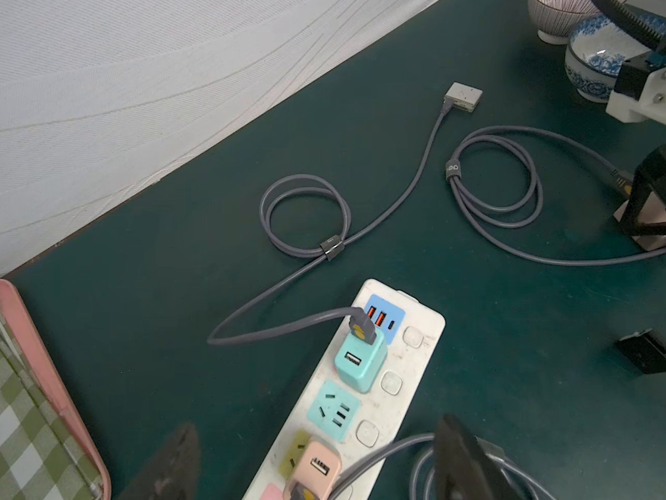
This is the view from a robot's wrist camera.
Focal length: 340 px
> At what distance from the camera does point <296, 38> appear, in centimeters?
49.2 centimeters
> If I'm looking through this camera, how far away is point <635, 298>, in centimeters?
34.5 centimeters
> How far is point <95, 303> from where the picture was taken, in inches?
14.7 inches
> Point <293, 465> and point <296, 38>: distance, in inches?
19.5 inches
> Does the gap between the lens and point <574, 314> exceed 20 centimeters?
Yes
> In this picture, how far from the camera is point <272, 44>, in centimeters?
47.2 centimeters
